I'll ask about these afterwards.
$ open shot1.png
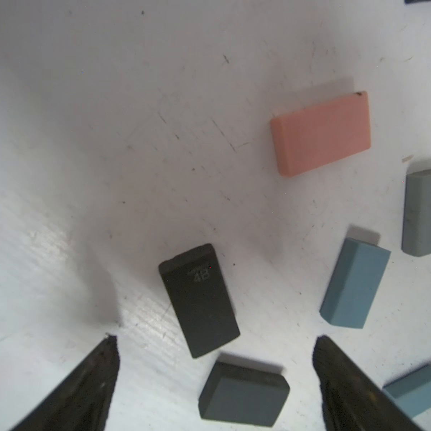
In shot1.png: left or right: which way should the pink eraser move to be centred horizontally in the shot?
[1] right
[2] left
[2]
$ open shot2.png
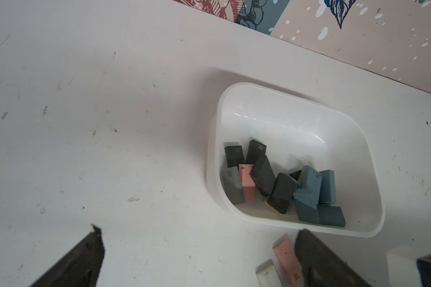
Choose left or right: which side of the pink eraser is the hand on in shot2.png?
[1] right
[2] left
[2]
